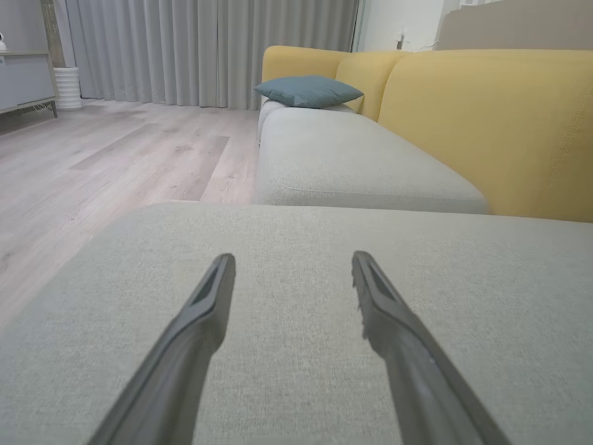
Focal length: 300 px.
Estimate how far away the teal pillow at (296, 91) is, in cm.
176.5
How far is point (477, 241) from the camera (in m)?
0.418
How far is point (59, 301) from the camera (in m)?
0.291
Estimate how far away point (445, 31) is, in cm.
153.3
